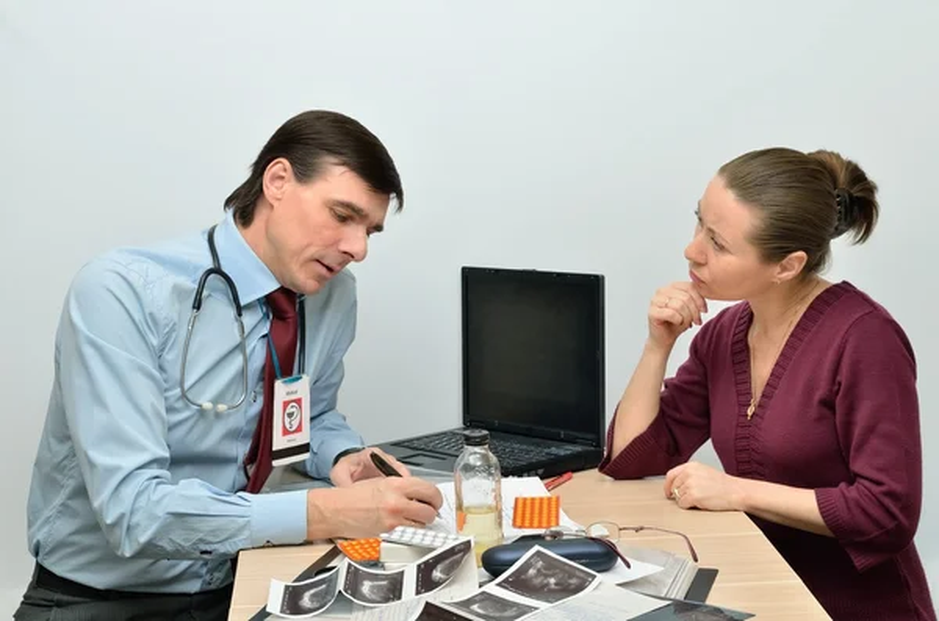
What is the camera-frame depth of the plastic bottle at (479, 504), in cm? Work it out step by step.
Edge pixels: (475, 429), (479, 564)
Actual span parallel to the image plane ~ 19.7 cm
Span in the image = sqrt((479 - 475)**2 + (564 - 429)**2) = 135 px
Focal length ~ 1120 px
Depth = focal length * actual span / span in the image = 1120 * 19.7 / 135 = 163.4 cm
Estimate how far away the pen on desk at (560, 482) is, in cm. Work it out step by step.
Edge pixels: (545, 487), (572, 473)
Actual span parallel to the image plane ~ 5.5 cm
Span in the image = sqrt((572 - 545)**2 + (487 - 473)**2) = 30 px
Depth = focal length * actual span / span in the image = 1120 * 5.5 / 30 = 205.3 cm
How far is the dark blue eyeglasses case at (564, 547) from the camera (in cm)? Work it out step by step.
Edge pixels: (481, 560), (619, 554)
Actual span parallel to the image plane ~ 18.0 cm
Span in the image = sqrt((619 - 481)**2 + (560 - 554)**2) = 138 px
Depth = focal length * actual span / span in the image = 1120 * 18.0 / 138 = 146.1 cm
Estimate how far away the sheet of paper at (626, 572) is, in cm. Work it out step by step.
Edge pixels: (603, 580), (658, 565)
Actual span parallel to the image plane ~ 7.5 cm
Span in the image = sqrt((658 - 603)**2 + (580 - 565)**2) = 57 px
Depth = focal length * actual span / span in the image = 1120 * 7.5 / 57 = 147.4 cm
